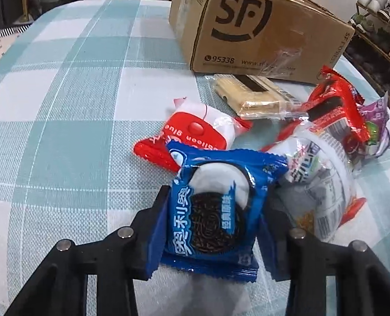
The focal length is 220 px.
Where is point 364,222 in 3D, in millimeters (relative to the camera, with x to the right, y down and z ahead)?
(170, 72, 161)

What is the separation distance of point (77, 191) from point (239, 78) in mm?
180

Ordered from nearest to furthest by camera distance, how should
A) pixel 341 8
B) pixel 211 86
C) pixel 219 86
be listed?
1. pixel 219 86
2. pixel 211 86
3. pixel 341 8

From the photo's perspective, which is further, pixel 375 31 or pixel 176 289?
pixel 375 31

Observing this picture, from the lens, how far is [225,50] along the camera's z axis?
0.206m

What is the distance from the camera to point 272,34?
0.194 metres

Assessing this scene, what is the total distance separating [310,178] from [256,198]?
5.8cm

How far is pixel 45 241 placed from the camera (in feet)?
0.351

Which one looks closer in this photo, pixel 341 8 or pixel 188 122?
pixel 188 122

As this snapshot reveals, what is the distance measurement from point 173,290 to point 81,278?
2.67 inches

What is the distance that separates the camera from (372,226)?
0.159 meters

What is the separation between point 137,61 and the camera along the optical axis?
0.229m

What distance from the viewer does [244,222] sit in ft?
0.291

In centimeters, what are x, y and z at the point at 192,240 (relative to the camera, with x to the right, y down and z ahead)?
(-0.2, 3.7, 9.1)

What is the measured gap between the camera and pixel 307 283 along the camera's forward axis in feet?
0.161

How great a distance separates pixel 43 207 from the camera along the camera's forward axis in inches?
4.66

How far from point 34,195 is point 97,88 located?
0.121 metres
